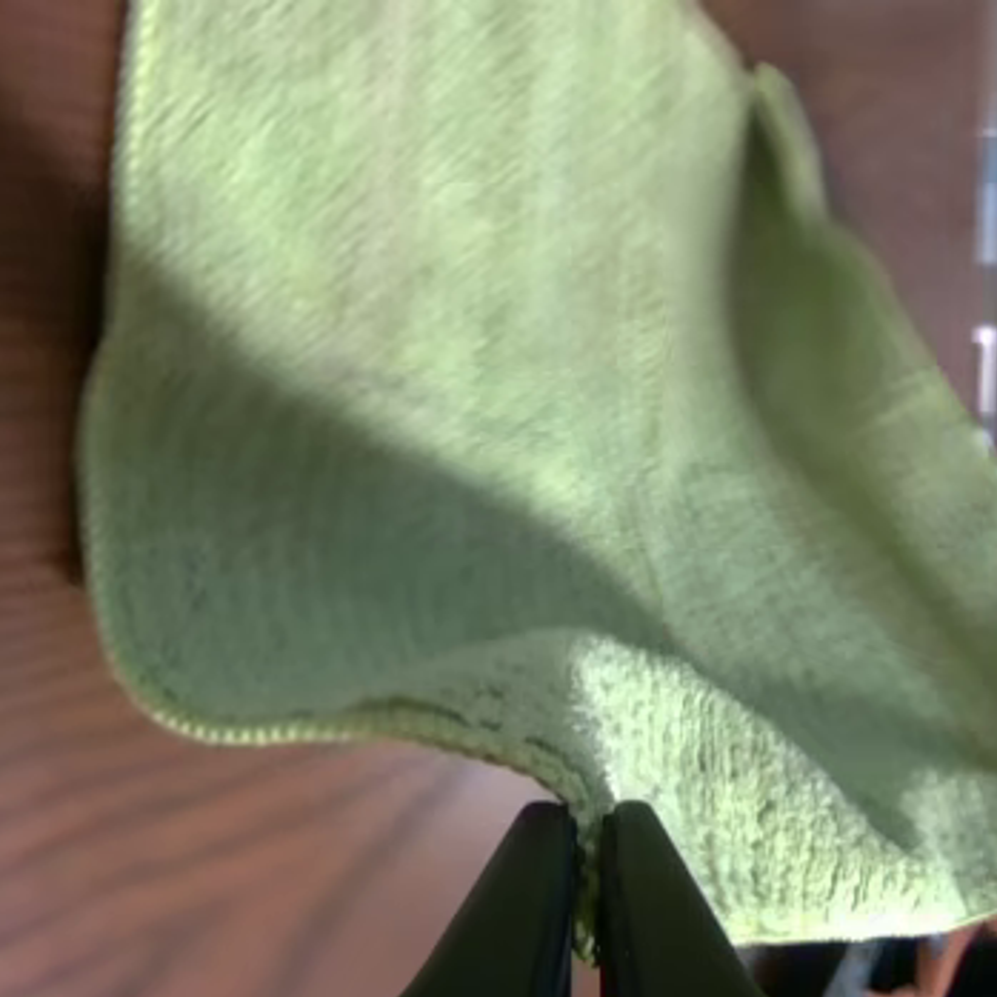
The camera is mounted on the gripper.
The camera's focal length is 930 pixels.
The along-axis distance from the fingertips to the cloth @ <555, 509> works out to 139 millimeters.
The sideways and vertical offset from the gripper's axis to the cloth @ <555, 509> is 5 millimeters to the left and 29 millimeters down.
